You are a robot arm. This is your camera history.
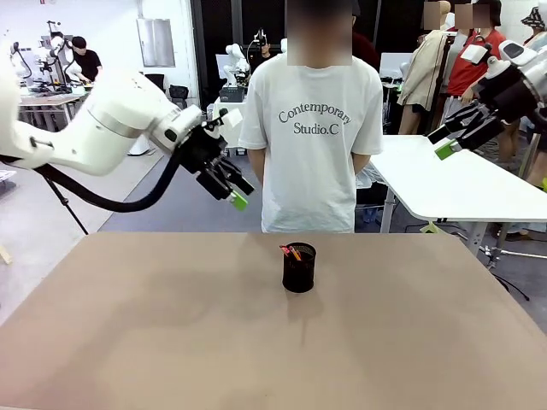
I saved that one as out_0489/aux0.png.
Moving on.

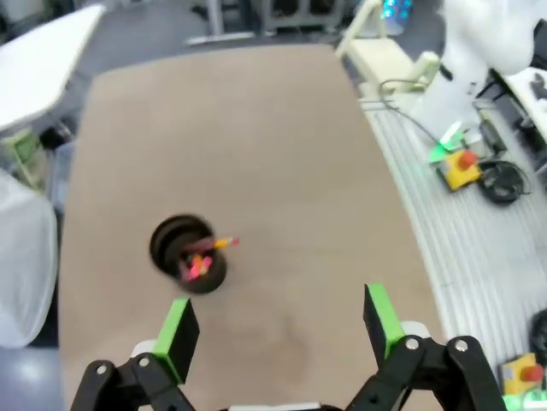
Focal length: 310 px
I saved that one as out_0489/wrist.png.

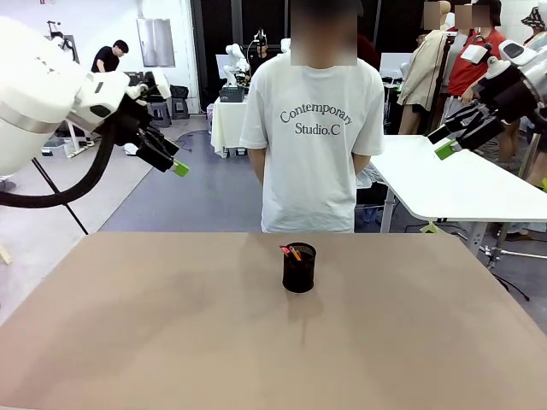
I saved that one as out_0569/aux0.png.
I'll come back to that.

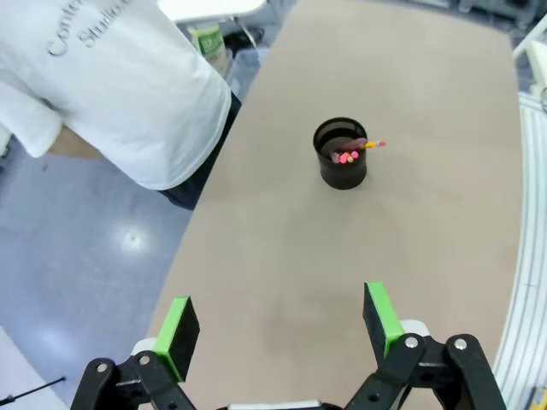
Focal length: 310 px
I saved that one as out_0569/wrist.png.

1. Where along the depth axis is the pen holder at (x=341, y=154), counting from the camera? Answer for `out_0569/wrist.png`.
about 447 mm
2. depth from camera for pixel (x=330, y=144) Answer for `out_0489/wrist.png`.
about 551 mm
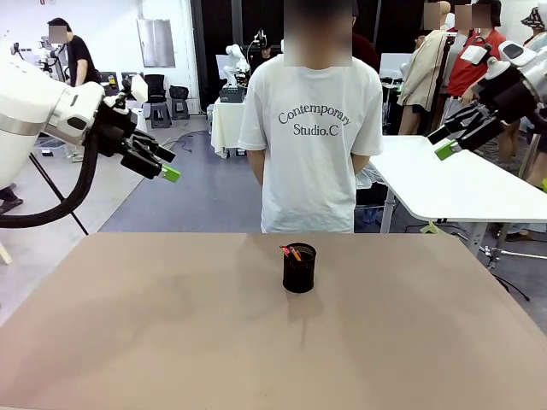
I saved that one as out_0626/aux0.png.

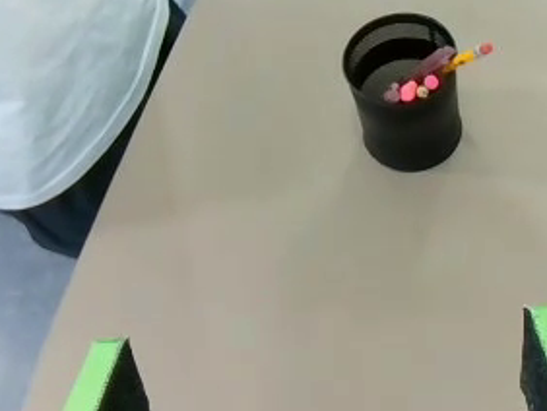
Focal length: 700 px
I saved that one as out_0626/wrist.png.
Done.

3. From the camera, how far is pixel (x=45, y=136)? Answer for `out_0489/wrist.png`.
about 1677 mm
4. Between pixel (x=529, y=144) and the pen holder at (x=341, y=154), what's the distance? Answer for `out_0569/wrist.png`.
about 570 mm
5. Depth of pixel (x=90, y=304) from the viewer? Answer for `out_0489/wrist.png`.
about 411 mm
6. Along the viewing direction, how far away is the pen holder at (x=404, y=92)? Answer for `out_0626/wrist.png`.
about 458 mm
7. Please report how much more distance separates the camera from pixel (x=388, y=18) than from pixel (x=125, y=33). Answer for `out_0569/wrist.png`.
about 179 mm
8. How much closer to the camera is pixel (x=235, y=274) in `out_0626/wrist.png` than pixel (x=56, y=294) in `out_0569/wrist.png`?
1255 mm
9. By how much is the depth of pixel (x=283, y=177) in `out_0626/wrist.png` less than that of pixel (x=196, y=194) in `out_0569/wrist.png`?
259 mm
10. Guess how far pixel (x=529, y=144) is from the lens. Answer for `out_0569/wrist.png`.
about 583 mm
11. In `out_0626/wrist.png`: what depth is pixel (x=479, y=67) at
about 582 mm
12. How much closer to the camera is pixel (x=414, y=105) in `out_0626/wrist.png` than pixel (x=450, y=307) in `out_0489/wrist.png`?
76 mm
